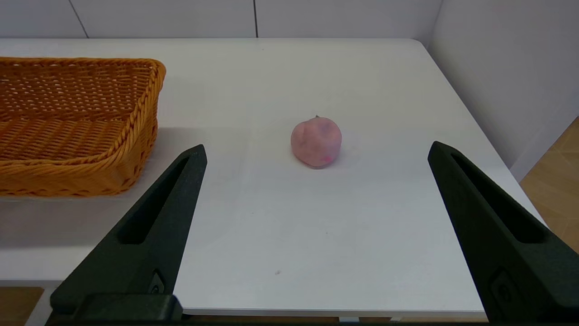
Pick the nearer of the basket at (77, 122) and the peach at (315, 142).
Answer:
peach
Please determine how far apart the peach at (315, 142) and the basket at (77, 122) are. [inches]
Answer:
14.7
Is the peach at (315, 142) more than 4.9 in wide, edge to edge? Write 1 for yes and 0 for no.
Answer:
0
